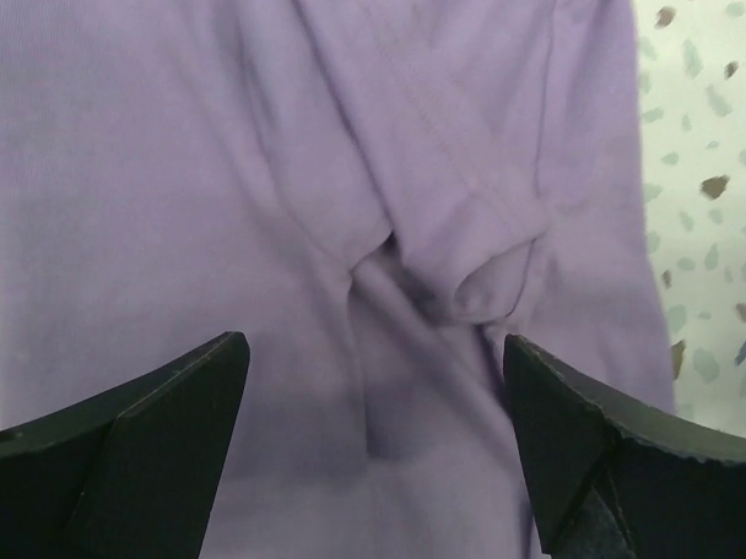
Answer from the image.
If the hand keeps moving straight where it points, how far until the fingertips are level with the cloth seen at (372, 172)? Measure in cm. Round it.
Around 6 cm to go.
